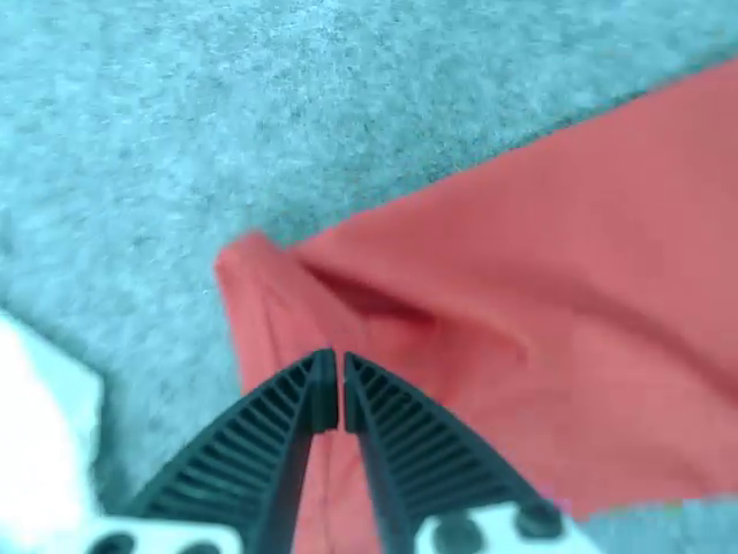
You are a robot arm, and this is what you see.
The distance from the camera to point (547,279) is 0.19 meters.
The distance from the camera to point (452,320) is 0.19 meters.
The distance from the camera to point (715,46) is 0.21 meters.
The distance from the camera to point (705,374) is 0.19 meters.
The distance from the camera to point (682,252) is 0.19 meters.
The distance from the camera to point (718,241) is 0.19 meters.
